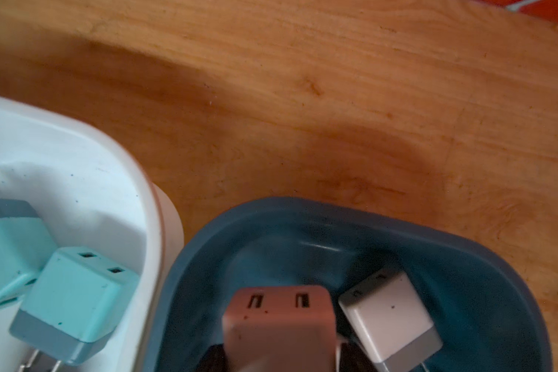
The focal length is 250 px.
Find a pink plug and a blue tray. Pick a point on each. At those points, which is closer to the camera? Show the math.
Pink plug: pixel (277, 329), depth ≈ 8.0 cm
Blue tray: pixel (474, 268), depth ≈ 11.3 cm
Comparison: 8.0 < 11.3
Answer: pink plug
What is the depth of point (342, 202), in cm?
16.8
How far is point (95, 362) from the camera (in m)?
0.153
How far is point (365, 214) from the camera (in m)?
0.103
